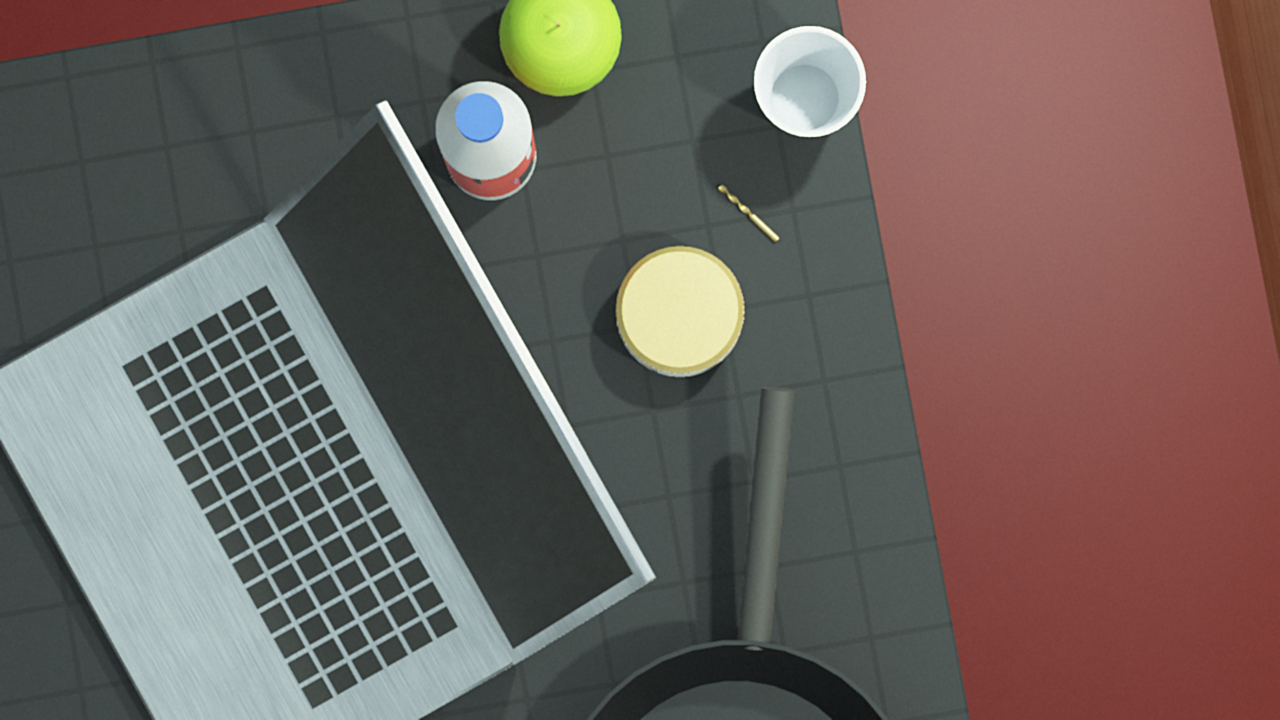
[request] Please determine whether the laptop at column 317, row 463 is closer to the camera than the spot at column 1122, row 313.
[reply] yes
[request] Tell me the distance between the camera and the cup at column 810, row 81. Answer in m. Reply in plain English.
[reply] The depth of the cup at column 810, row 81 is 2.59 m.
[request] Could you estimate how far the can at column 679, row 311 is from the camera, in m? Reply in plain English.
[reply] The camera depth at the can at column 679, row 311 is 2.55 m.
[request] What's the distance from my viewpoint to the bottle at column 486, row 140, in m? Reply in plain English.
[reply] The bottle at column 486, row 140 sits 2.41 m from the camera.
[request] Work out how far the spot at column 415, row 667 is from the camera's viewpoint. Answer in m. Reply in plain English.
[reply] The camera sees the spot at column 415, row 667 at a depth of 2.55 m.
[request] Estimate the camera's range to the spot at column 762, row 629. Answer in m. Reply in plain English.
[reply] In this image, the depth of the spot at column 762, row 629 is roughly 2.52 m.
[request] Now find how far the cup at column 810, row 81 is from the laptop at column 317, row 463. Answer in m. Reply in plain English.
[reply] The 3D distance between the laptop at column 317, row 463 and the cup at column 810, row 81 comes to 0.42 m.
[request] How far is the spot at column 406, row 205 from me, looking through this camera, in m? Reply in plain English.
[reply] Seen from the camera, the spot at column 406, row 205 lies at a depth of 2.41 m.
